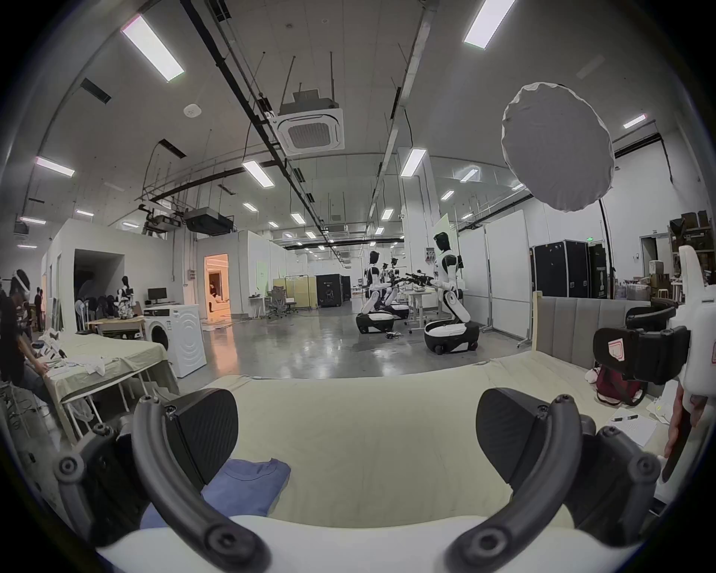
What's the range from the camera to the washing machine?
1.83 m
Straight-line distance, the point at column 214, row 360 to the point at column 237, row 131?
5.31 m
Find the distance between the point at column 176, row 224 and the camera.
5.35 m
